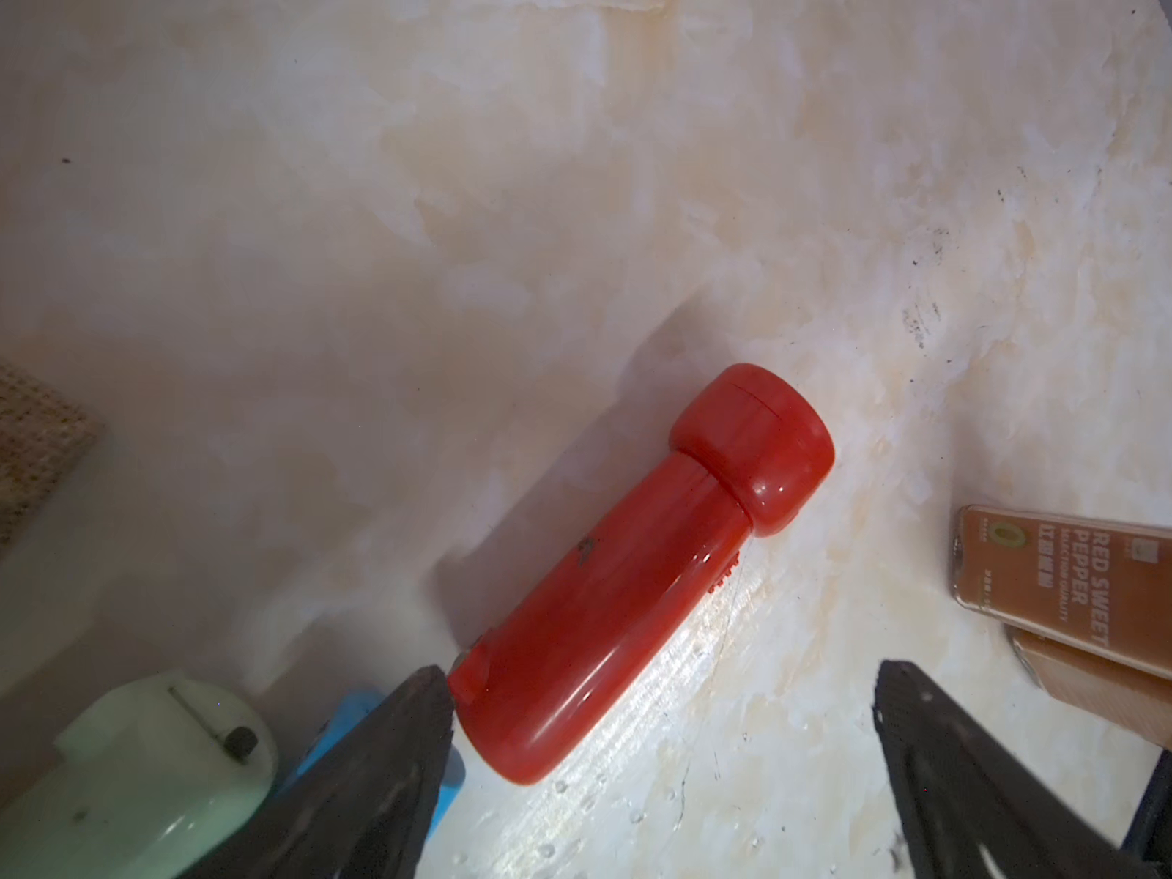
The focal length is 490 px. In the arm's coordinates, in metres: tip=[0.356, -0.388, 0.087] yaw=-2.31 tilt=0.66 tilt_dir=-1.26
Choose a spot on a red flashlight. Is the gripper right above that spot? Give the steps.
Red flashlight: pixel (634, 577)
Where the gripper would land: (610, 641)
Error right in the image ≈ 0.006 m
Error up in the image ≈ 0.015 m
Image right, in the arm's axes = (cos(yaw), sin(yaw)) = (cos(-2.31), sin(-2.31)) = (-0.674, -0.739)
Image up, in the arm's axes = (-sin(yaw), cos(yaw)) = (0.739, -0.674)
Move = error right * image right + error up * image up = 0.006 * (-0.674, -0.739) + 0.015 * (0.739, -0.674) = (0.007, -0.015) m
New position = tip + move = (0.356, -0.388) + (0.007, -0.015) = (0.363, -0.403) m
Distance to move = sqrt(0.007^2 + (-0.015)^2) = 0.017 m
Lined up (within 0.02 m)? 0.017 < 0.02, so yes
